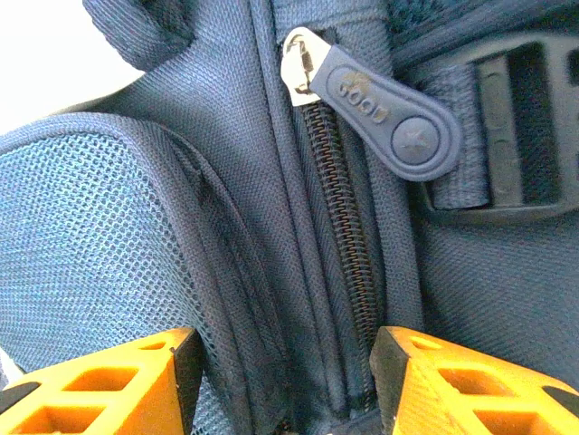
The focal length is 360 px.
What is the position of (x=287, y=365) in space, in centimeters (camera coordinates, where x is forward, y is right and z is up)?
(10.6, 0.0, -4.5)

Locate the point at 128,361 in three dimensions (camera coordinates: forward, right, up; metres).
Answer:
(0.072, -0.033, -0.030)

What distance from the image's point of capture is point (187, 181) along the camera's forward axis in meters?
0.089

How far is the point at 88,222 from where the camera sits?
9.5 centimetres

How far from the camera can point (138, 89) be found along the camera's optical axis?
10.7 cm

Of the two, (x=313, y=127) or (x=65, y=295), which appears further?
(x=65, y=295)

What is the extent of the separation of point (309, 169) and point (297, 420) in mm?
78

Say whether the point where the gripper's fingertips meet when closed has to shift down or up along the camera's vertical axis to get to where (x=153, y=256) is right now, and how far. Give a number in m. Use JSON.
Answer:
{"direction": "up", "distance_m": 0.023}

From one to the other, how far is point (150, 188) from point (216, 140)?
23 mm

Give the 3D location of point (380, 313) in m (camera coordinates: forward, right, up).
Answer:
(0.096, 0.025, -0.026)

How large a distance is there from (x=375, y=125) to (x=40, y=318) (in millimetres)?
124

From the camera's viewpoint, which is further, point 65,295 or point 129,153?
point 65,295

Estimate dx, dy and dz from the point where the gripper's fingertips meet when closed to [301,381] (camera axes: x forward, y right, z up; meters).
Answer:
(0.012, 0.004, -0.015)

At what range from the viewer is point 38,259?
108mm

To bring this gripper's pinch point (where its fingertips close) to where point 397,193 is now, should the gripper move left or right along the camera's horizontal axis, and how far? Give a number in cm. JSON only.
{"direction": "right", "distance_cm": 2.5}

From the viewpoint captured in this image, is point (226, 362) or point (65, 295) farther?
point (65, 295)

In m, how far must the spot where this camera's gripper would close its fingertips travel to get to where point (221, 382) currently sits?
0.020

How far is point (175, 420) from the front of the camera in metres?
0.076

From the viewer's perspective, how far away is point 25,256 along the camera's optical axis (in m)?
0.109

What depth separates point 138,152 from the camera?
8.4cm

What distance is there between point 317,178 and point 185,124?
4.2 centimetres

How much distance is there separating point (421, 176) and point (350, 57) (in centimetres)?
2.8

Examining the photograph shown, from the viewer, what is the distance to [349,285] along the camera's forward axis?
94mm

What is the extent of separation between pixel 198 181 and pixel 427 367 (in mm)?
68

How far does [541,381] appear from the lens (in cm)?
6.4
